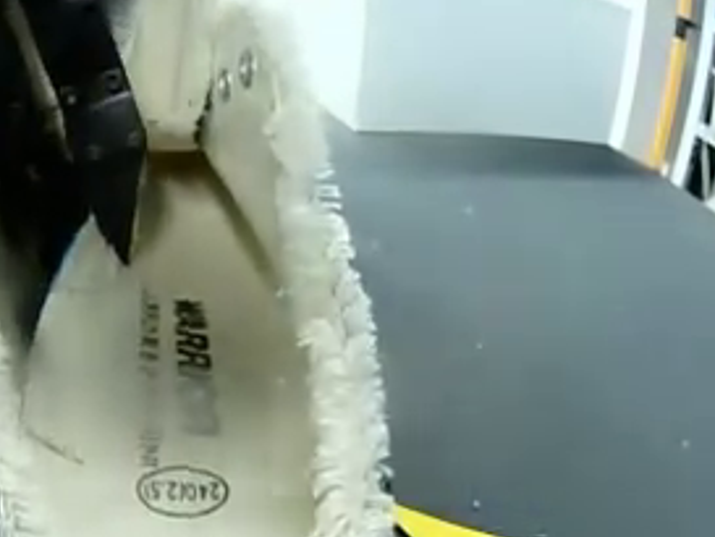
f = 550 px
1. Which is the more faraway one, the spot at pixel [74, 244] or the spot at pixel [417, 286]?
The spot at pixel [417, 286]
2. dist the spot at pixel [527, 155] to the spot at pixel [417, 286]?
240 millimetres
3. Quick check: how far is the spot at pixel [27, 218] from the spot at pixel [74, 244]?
16 millimetres
